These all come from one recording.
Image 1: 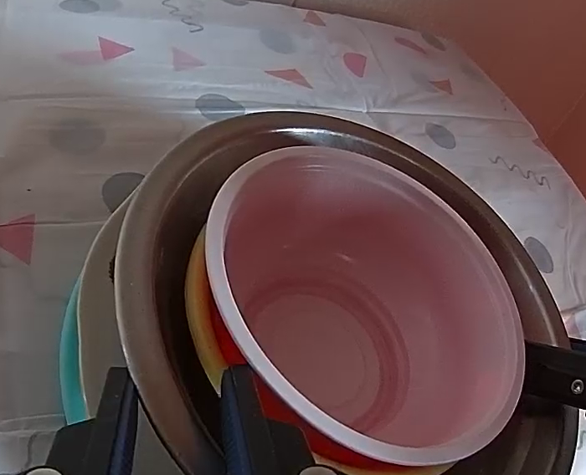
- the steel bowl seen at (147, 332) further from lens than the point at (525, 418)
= No
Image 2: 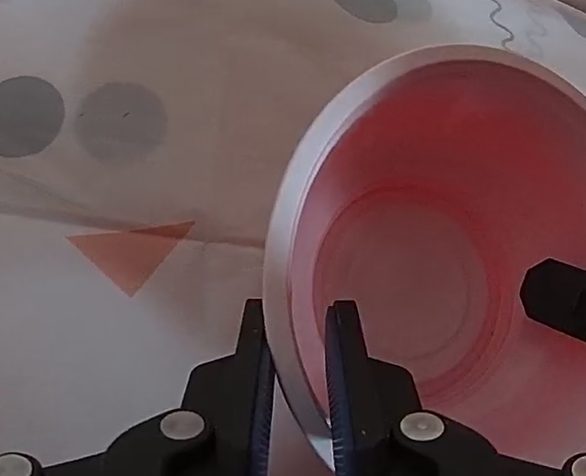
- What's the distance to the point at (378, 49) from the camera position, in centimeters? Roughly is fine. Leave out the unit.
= 21
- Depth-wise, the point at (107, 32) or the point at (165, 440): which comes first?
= point at (165, 440)
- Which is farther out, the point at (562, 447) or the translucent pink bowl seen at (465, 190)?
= translucent pink bowl seen at (465, 190)
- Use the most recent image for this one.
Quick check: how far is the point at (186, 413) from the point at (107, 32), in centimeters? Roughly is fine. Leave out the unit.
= 15
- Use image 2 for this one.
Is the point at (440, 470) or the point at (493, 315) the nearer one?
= point at (440, 470)
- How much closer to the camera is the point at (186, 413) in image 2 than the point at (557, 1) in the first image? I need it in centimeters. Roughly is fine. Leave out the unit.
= 57
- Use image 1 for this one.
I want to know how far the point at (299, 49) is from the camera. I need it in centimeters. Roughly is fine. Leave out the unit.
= 39
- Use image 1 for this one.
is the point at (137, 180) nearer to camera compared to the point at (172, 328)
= No
